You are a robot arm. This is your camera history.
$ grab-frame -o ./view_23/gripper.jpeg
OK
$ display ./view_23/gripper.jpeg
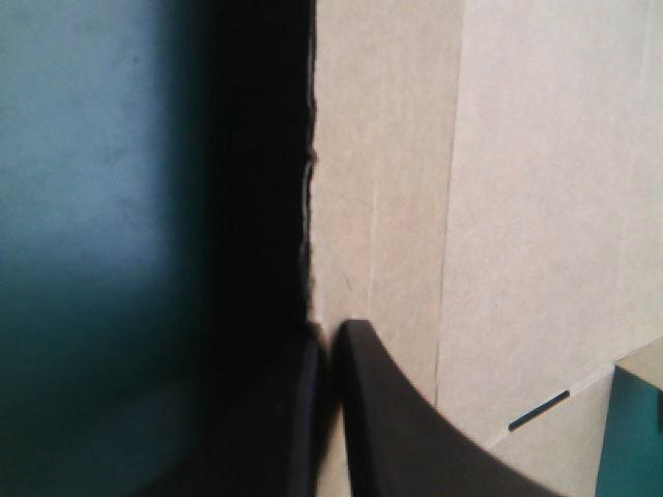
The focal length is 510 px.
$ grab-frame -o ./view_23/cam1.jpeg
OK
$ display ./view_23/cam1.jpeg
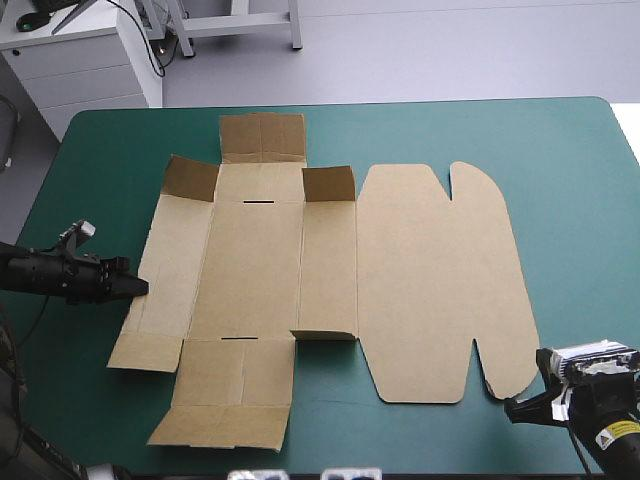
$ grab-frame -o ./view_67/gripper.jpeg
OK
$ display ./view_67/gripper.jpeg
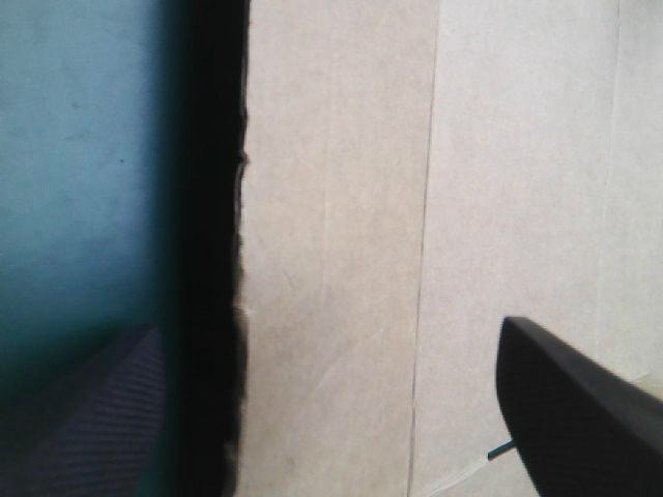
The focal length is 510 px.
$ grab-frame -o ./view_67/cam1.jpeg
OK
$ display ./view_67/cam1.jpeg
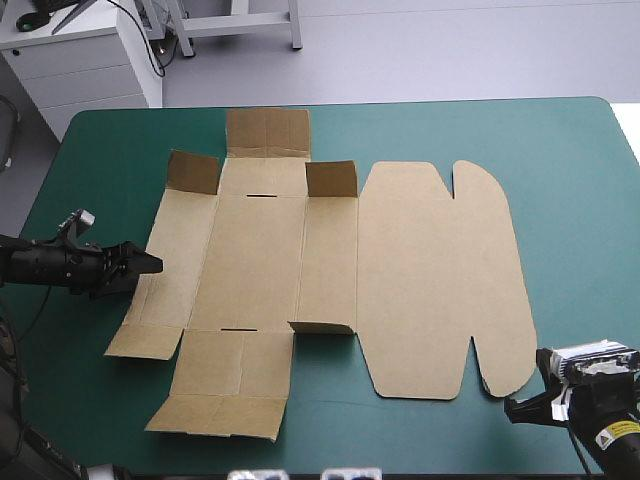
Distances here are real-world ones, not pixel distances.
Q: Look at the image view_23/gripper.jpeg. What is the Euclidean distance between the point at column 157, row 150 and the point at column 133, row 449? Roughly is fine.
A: 7 centimetres
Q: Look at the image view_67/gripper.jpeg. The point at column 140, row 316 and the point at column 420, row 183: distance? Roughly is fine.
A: 11 centimetres
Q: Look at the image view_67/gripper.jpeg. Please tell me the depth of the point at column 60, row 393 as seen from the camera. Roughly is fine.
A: 9 centimetres
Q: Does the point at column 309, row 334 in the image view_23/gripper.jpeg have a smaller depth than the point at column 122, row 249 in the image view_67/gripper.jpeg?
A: yes
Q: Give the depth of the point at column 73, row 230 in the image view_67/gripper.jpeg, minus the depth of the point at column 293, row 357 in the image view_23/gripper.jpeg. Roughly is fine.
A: 2 centimetres
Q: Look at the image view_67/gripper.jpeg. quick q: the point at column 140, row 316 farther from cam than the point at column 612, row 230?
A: no
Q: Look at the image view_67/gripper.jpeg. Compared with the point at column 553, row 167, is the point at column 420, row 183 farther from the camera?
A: no
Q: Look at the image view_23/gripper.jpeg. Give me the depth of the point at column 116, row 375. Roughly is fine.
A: 11 centimetres
